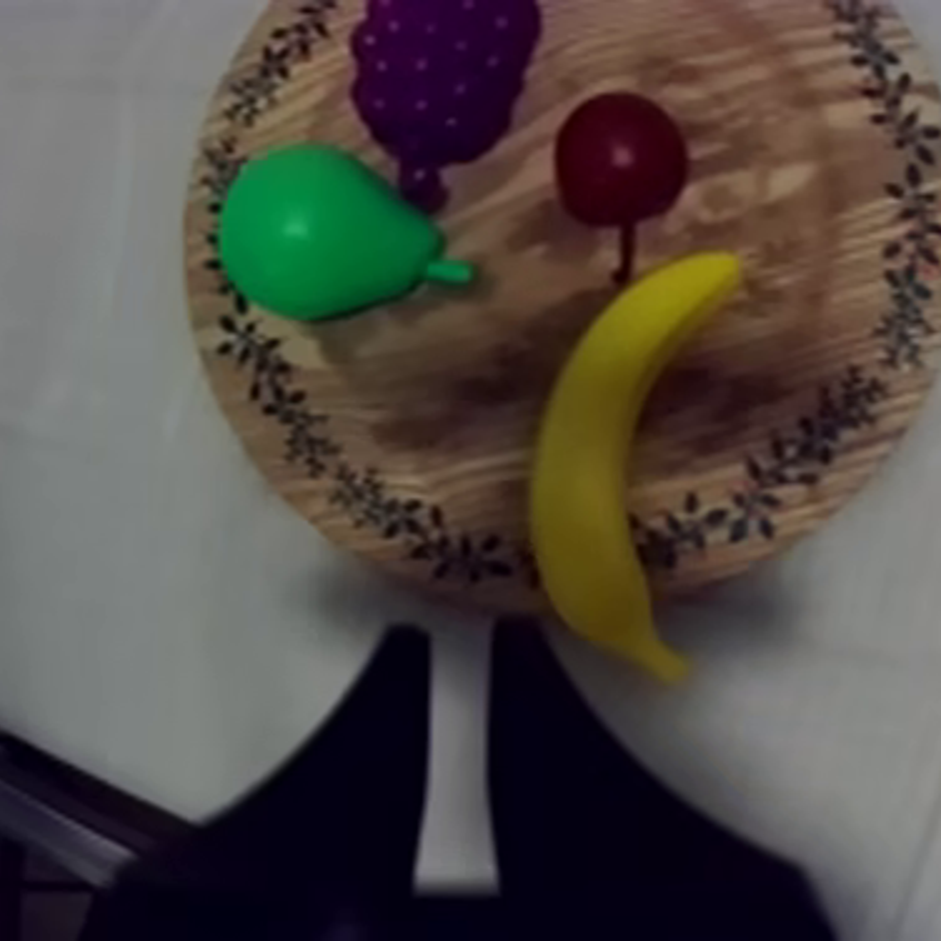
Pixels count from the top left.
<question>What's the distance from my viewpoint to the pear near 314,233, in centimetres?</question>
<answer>32.2 cm.</answer>
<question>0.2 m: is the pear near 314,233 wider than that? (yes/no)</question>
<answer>No</answer>
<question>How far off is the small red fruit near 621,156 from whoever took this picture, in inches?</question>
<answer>Roughly 12.3 in.</answer>
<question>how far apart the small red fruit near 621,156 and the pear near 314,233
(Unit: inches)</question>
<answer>Best guess: 4.2 in.</answer>
